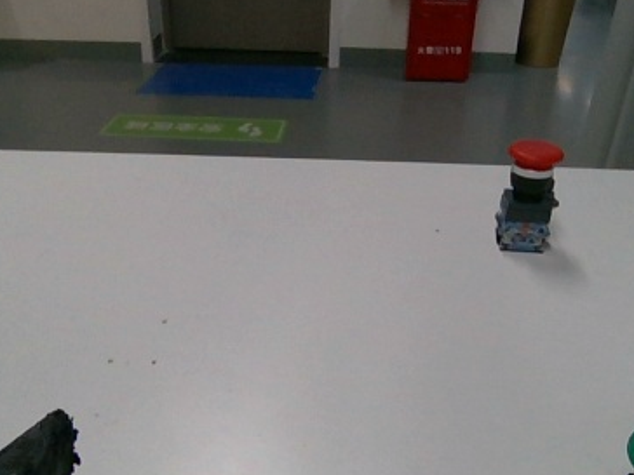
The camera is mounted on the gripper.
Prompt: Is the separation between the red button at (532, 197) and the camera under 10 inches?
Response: No.

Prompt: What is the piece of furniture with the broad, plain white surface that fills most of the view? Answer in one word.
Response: Table

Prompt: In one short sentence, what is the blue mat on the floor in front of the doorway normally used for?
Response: It is normally used for wiping shoes before going through a door.

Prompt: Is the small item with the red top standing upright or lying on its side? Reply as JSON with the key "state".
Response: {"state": "upright"}

